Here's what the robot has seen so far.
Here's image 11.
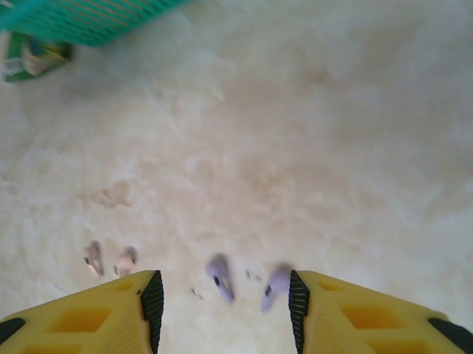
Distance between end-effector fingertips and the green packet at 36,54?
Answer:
0.418m.
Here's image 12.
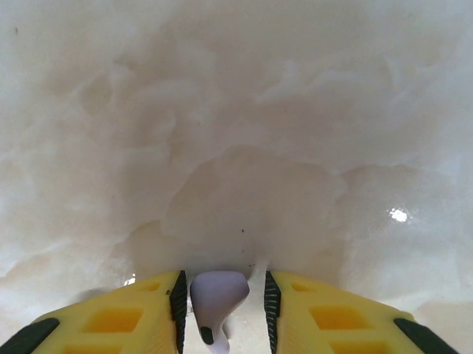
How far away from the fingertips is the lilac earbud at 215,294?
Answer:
0.006m.
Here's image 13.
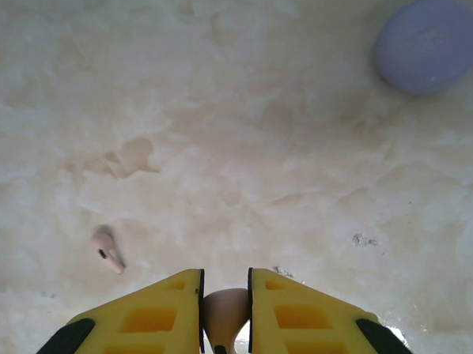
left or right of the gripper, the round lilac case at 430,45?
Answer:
Right.
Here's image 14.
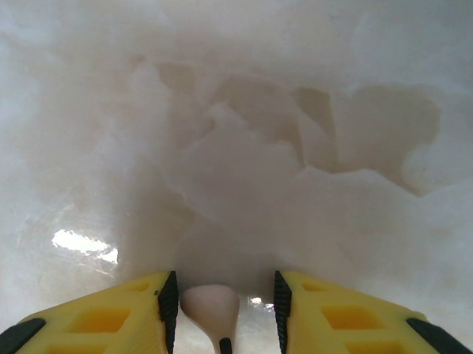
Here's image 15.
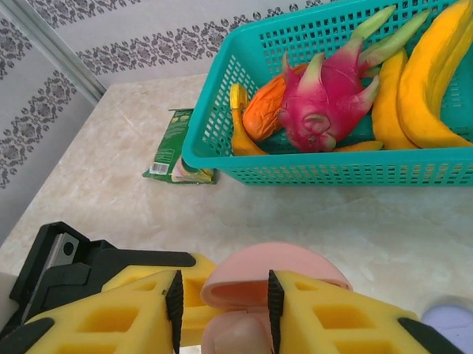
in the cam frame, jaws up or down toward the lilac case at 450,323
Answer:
Down.
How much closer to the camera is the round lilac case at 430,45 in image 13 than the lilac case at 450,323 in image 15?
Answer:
0.093m.
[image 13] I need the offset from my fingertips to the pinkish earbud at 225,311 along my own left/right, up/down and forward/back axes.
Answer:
Left by 0.001m, then down by 0.004m, then back by 0.006m.
